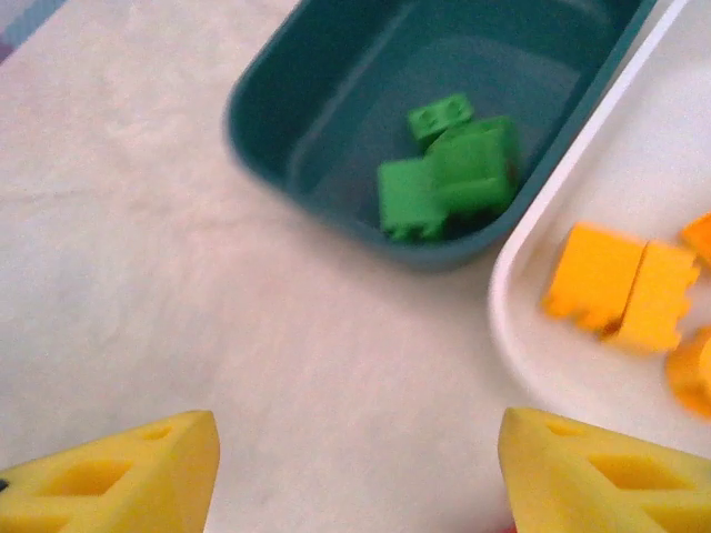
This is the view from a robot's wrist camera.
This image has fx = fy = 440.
**Can you tell me whether the spot at pixel (356, 33) or the spot at pixel (361, 371) is closer to the camera?**
The spot at pixel (361, 371), by the look of it.

**how far between the spot at pixel (356, 33) and the spot at pixel (360, 131)**
It comes to 6.7 centimeters.

**What's the camera depth reading for the spot at pixel (310, 169)?**
About 28.5 centimeters.

**What is the true 3D distance from the spot at pixel (361, 371) to the spot at pixel (310, 169)?**
Looks like 13.3 centimeters.

**What is the Euclidean distance between the spot at pixel (291, 130) and the spot at pixel (366, 191)?**
My estimate is 6.3 centimeters.

**Range to the spot at pixel (291, 130)?**
Somewhere near 28.1 centimeters.

